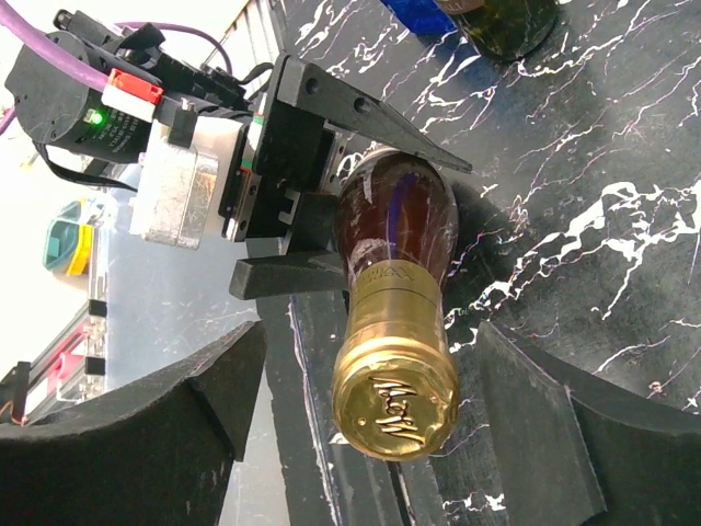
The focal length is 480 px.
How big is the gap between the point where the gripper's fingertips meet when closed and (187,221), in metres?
0.099

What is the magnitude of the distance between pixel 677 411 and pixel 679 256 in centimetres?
23.9

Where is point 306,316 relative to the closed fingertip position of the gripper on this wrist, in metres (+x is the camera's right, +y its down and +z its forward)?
(-0.051, 0.033, 0.333)

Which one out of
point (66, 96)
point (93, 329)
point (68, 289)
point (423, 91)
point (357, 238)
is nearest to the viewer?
point (357, 238)

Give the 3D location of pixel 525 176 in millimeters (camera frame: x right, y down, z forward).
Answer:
(133, -65, 354)

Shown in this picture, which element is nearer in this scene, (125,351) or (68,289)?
(125,351)

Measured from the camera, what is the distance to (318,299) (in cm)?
47.9

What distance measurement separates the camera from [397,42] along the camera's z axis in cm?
49.9

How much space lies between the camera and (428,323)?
117 mm

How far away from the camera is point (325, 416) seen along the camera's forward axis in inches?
16.90

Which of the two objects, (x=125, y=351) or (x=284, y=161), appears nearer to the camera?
(x=284, y=161)

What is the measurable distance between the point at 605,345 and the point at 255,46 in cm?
65.2

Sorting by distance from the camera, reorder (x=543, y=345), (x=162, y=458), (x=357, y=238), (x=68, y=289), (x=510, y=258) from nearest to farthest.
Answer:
(x=162, y=458) → (x=357, y=238) → (x=543, y=345) → (x=510, y=258) → (x=68, y=289)

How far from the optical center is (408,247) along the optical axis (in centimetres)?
20.1

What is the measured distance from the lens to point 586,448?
0.225ft

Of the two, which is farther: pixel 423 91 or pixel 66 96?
pixel 423 91

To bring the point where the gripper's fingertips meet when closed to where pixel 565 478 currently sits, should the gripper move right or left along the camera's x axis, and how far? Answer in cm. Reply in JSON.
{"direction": "right", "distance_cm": 3.0}

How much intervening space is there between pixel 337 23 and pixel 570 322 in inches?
18.37

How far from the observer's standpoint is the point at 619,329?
28.1 centimetres

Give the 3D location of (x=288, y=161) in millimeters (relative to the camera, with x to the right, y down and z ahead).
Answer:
(-34, -56, 264)

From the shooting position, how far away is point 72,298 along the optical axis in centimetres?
269.1

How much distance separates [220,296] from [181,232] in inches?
16.20

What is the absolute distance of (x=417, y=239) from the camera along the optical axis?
208 millimetres

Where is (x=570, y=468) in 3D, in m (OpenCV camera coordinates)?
(0.036, 0.033, 0.075)

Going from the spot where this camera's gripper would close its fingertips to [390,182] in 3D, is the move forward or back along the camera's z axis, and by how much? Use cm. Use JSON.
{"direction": "forward", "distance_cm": 9.5}

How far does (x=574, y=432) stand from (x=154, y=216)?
0.175 m

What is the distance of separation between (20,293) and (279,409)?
2631mm
